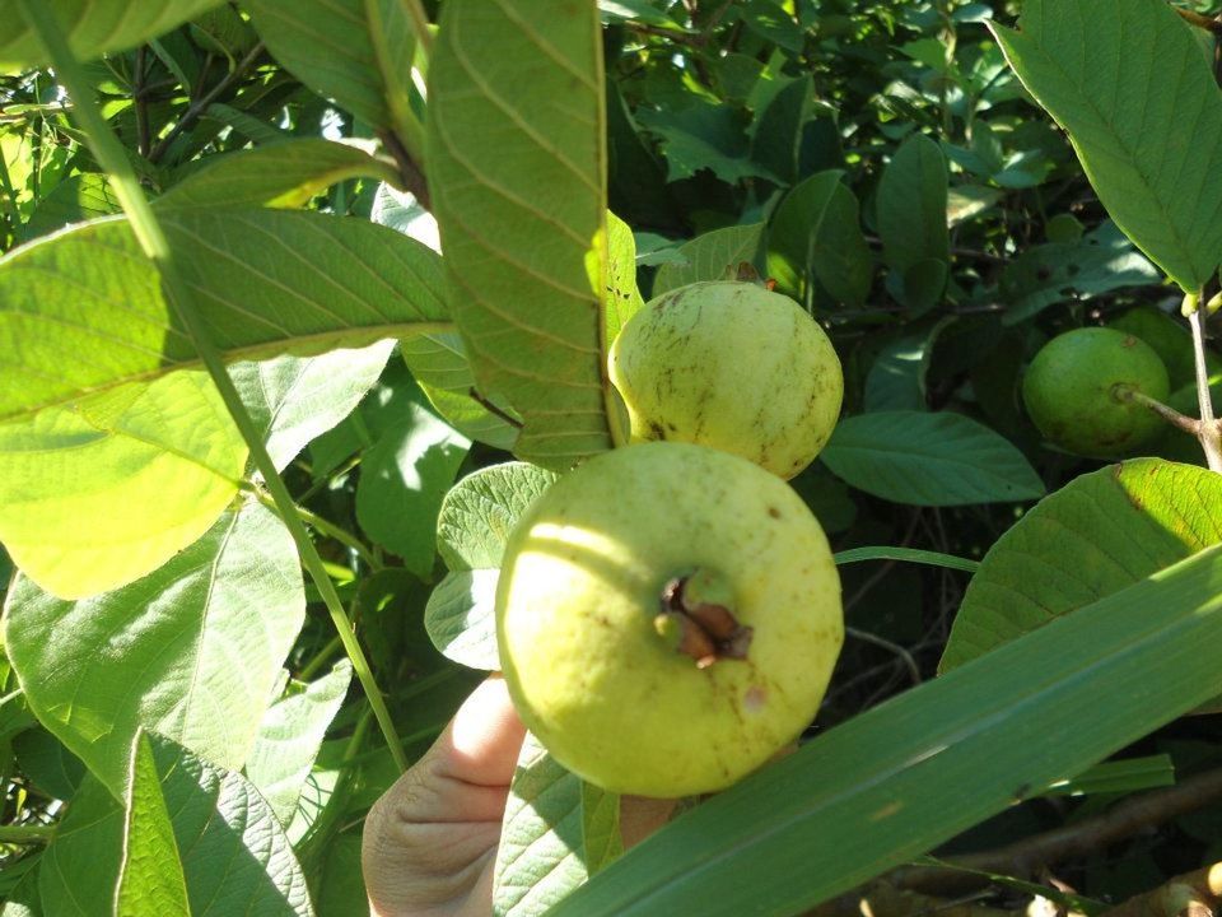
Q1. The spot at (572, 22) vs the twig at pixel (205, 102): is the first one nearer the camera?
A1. Yep.

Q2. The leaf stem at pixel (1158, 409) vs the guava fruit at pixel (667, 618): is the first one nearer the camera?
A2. Nope.

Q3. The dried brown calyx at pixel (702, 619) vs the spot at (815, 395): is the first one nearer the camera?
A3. Yep.

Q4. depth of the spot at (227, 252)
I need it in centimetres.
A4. About 28.7 cm.

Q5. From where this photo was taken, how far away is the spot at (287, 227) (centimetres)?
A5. About 29.1 cm.

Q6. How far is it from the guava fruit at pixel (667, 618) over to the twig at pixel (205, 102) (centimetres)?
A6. About 43.6 cm.

